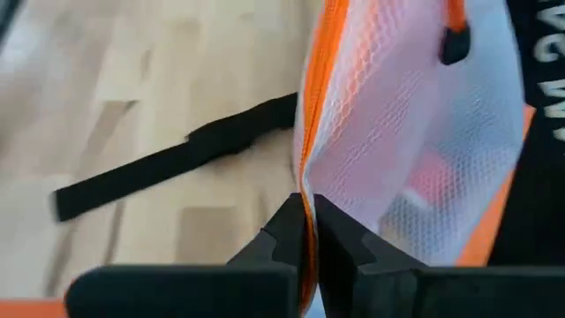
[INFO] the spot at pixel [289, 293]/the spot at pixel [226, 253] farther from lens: The spot at pixel [226, 253].
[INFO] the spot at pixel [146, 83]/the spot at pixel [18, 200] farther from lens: The spot at pixel [146, 83].
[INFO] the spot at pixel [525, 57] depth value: 0.25 meters.
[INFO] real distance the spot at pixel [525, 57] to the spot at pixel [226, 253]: 0.31 meters.
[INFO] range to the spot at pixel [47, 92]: 0.25 meters.
